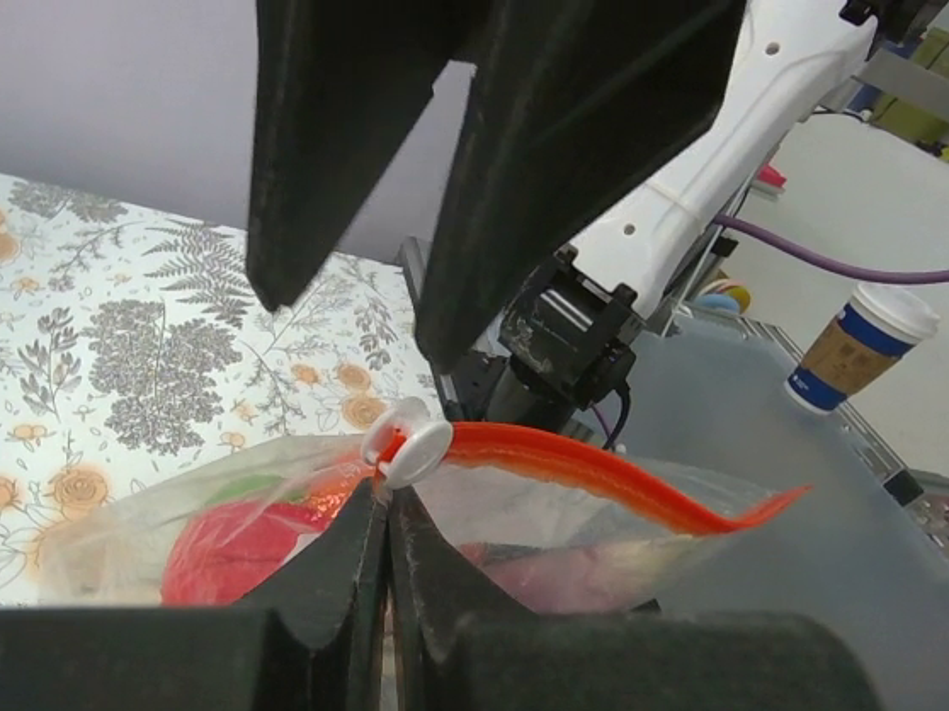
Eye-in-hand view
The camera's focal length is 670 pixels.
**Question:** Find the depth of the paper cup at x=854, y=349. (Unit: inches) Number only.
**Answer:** 28.1

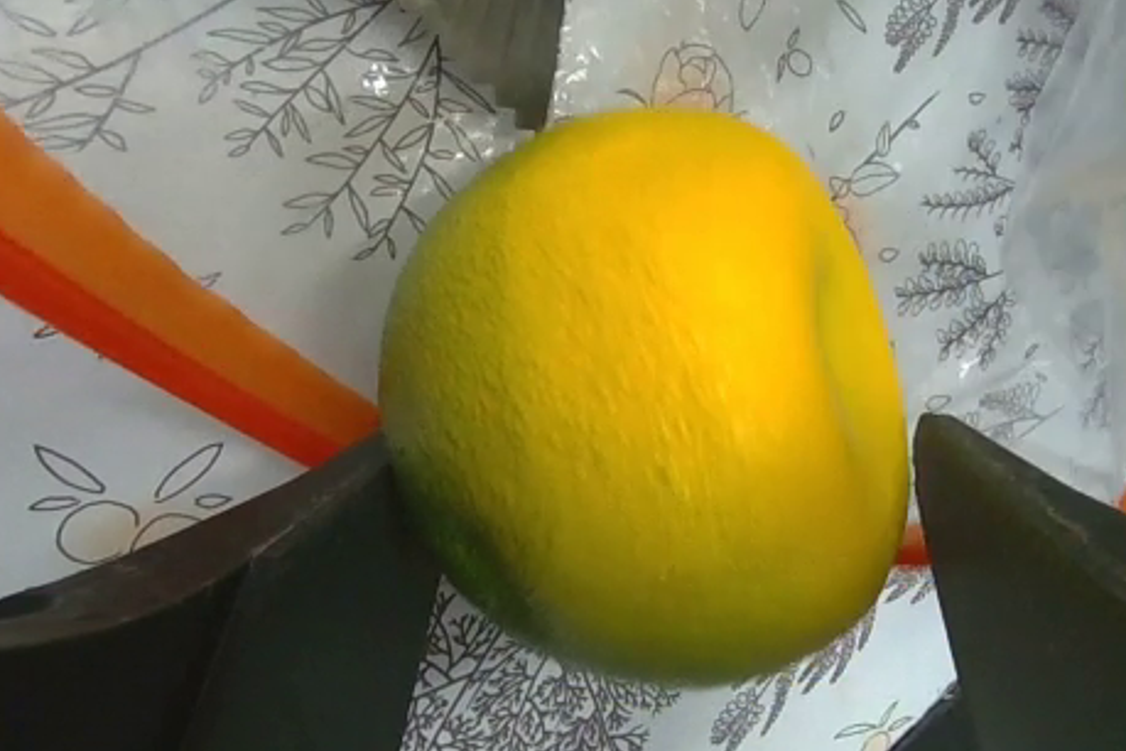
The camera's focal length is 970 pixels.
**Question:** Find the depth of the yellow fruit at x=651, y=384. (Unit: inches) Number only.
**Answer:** 4.1

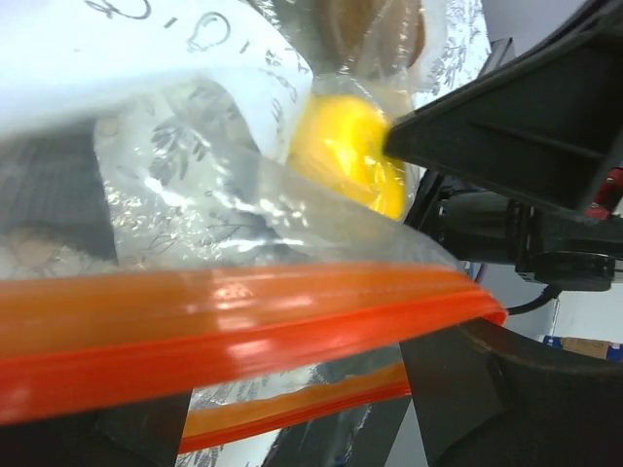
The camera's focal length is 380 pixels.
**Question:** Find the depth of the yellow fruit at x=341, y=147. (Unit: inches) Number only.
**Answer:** 6.5

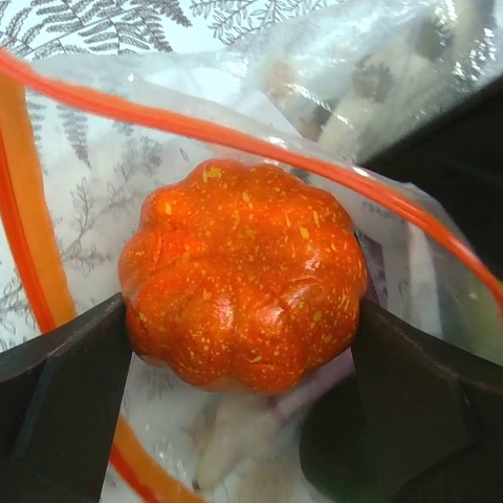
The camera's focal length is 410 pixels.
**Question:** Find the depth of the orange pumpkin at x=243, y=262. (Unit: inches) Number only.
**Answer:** 4.7

